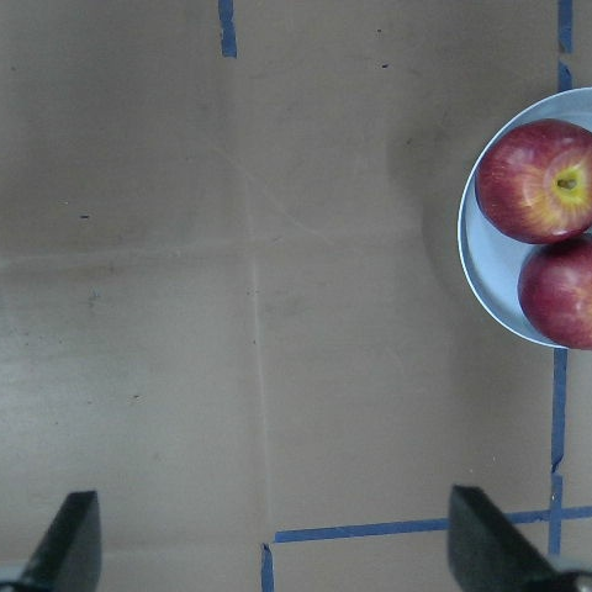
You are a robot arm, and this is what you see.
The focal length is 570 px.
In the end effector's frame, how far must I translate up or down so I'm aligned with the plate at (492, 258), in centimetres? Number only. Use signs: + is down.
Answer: -6.0
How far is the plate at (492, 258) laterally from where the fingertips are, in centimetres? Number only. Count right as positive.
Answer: 17.9
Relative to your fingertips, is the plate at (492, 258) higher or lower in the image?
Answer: higher
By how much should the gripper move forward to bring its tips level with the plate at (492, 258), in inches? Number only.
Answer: 10.5
